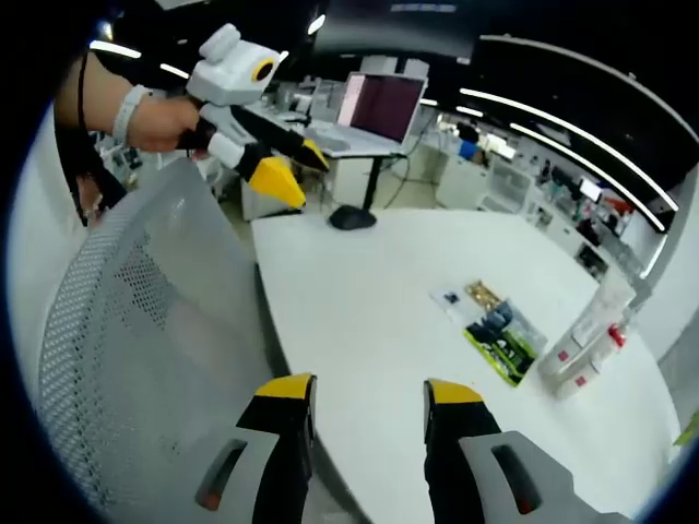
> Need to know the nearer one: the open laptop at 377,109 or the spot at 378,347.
The spot at 378,347 is closest.
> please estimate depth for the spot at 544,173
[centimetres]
It's about 375.0cm away.
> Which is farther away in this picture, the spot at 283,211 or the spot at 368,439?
It would be the spot at 283,211.
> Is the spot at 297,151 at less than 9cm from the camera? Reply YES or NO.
NO
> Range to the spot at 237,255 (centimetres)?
29.8cm, roughly.
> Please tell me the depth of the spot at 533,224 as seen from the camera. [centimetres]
Maybe 174.7cm.
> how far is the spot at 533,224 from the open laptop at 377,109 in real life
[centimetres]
approx 194.6cm
